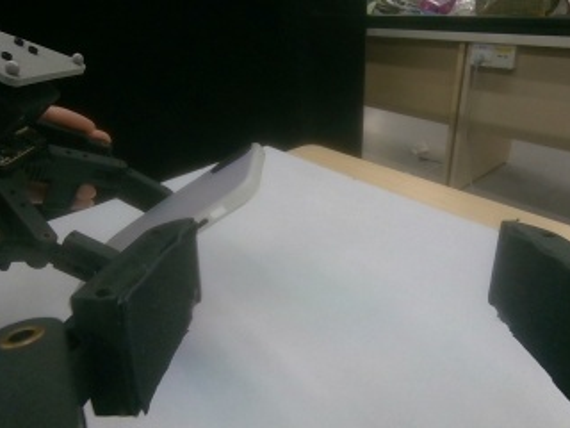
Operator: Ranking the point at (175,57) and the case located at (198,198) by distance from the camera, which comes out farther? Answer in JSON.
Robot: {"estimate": "point at (175,57)"}
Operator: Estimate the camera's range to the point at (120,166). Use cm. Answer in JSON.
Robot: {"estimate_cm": 28.2}
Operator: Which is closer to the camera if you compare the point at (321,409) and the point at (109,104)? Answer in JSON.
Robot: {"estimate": "point at (321,409)"}
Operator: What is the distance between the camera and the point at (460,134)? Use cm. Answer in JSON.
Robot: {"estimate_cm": 164.9}
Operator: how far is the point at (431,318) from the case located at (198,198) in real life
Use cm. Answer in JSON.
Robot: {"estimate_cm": 19.8}
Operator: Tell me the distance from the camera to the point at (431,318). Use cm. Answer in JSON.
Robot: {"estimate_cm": 29.4}
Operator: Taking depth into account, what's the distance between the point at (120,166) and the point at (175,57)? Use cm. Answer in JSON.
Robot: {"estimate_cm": 105.5}
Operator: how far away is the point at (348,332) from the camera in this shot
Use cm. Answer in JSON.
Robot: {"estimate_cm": 29.0}
